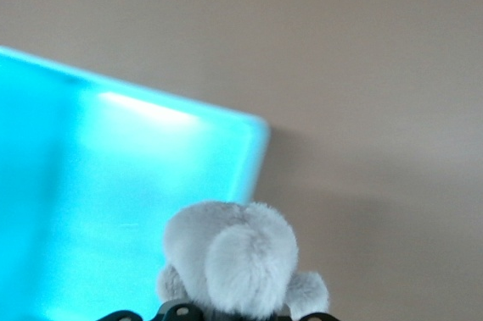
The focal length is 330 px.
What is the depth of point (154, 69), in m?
0.354
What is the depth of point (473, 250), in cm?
36.4
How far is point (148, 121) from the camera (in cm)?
36.4
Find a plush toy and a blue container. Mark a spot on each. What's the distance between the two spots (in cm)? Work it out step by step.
Plush toy: at (231, 251), depth ~ 11.9 cm
Blue container: at (89, 157), depth ~ 37.4 cm
Gap in the image plane ~ 18.3 cm
Depth gap = 37.4 - 11.9 = 25.5 cm
Total distance = sqrt(gap in the image plane**2 + depth gap**2) = sqrt(18.3**2 + 25.5**2) = 31.4 cm
